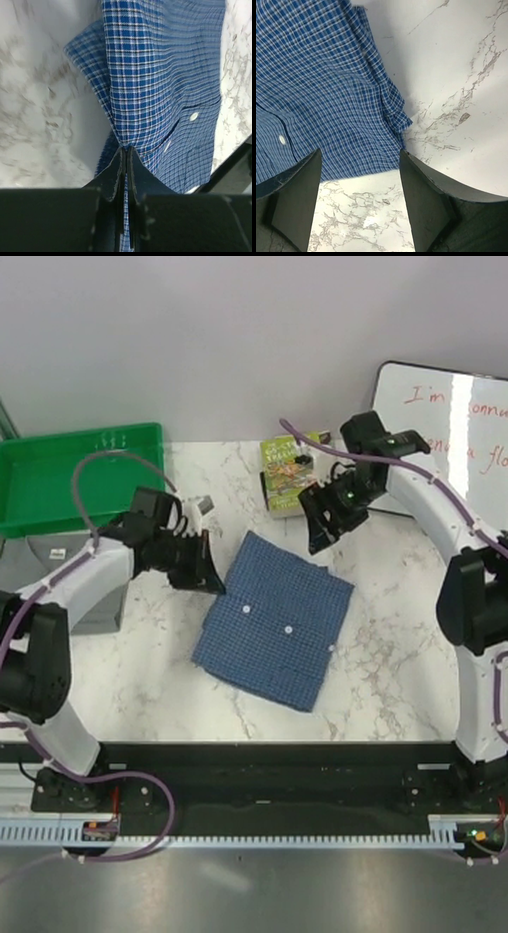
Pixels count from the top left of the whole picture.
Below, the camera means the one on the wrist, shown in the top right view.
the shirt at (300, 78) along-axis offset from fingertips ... 10.5 cm
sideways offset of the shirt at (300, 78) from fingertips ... Left 6.5 cm
